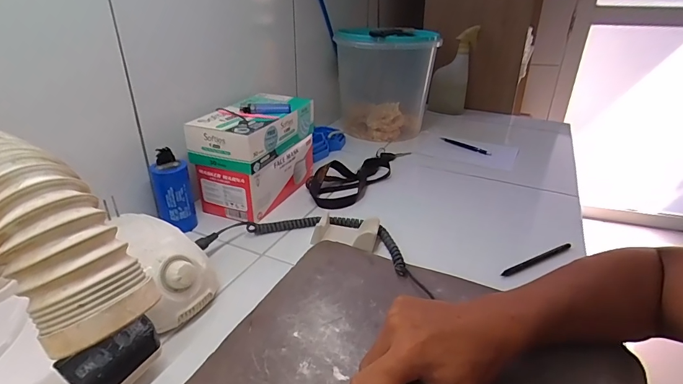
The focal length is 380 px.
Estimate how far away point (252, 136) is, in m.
0.601
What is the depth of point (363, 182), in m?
0.723
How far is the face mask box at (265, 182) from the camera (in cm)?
66.8
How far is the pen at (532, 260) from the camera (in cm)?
52.1
